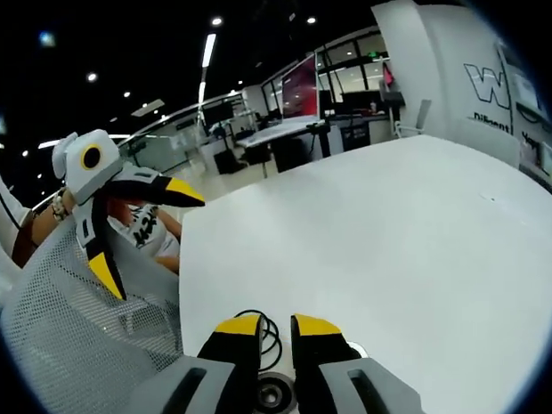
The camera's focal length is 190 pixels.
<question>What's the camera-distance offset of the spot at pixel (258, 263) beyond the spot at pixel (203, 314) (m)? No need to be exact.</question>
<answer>0.06</answer>
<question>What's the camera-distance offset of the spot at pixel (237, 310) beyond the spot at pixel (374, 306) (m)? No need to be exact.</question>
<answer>0.04</answer>
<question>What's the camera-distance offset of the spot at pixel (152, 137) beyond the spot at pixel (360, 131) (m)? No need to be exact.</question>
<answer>2.10</answer>
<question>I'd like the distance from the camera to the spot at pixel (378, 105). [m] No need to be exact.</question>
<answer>1.84</answer>
